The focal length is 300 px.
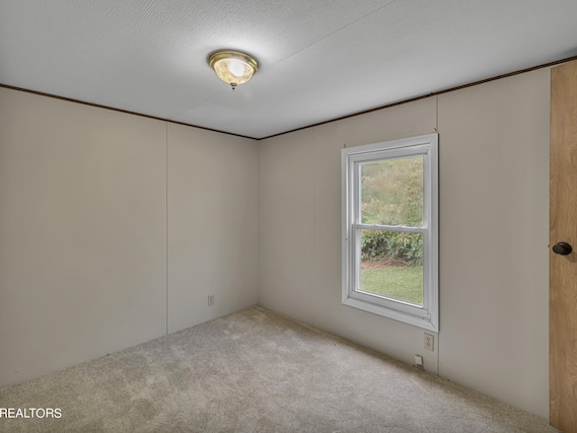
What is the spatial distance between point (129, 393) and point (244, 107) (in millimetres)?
2371

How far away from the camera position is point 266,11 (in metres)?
1.36

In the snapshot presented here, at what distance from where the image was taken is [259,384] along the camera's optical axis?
225 centimetres

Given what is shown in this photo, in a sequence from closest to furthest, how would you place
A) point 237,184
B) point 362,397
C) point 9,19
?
point 9,19
point 362,397
point 237,184

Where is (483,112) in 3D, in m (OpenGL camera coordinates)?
(1.35, 0.72, -2.07)

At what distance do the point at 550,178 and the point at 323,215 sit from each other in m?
1.84

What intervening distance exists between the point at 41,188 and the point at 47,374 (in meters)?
1.43

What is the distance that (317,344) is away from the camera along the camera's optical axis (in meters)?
2.87

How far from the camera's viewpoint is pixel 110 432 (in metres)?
1.81

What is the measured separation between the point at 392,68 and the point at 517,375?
2141 mm

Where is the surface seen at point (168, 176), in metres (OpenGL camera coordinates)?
(-1.20, 0.40, -3.08)

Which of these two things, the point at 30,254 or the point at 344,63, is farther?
the point at 30,254

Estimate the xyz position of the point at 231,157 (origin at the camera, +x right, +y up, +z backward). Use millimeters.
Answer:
(-670, 697, -3623)

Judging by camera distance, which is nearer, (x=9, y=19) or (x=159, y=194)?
(x=9, y=19)

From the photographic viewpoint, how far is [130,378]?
2.34m

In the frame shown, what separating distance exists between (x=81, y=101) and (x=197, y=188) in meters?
1.23

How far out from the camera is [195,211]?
3306mm

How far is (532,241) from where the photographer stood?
1.89m

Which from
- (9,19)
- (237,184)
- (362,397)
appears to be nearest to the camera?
(9,19)

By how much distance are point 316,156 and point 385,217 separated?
979 mm

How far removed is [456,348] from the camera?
2.23m

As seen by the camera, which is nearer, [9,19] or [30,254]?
[9,19]

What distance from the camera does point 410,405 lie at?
2006 millimetres
